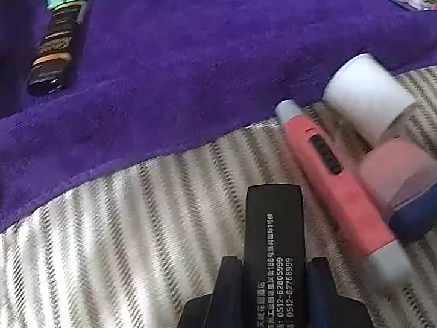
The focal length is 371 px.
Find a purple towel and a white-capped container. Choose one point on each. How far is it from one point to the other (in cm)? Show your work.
Purple towel: pixel (219, 21), depth ≈ 19.6 cm
White-capped container: pixel (370, 96), depth ≈ 14.4 cm
Offset across the image ≈ 8.9 cm
Depth offset = 19.6 − 14.4 = 5.2 cm
Total distance = √(offset across the image² + depth offset²) = √(8.9² + 5.2²) = 10.3 cm
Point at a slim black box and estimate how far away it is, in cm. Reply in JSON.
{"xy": [272, 287], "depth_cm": 11.5}
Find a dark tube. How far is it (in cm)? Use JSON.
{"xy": [57, 48], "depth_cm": 16.8}
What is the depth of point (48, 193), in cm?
13.5
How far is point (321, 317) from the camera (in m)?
0.09
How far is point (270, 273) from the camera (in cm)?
11.7
